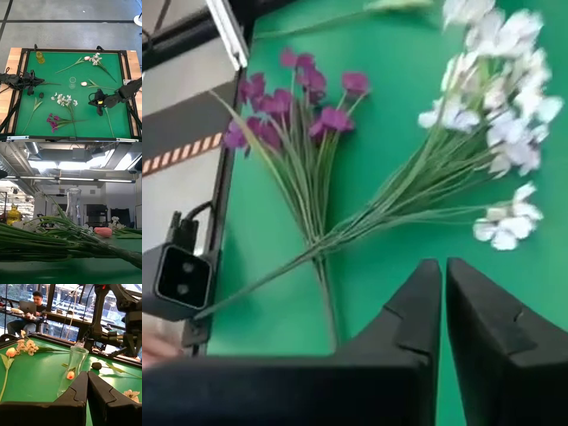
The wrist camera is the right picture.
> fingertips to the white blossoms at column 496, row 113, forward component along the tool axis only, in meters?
Looks like 0.189 m.
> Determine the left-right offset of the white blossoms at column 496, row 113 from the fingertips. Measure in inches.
Roughly 2.2 in to the right.
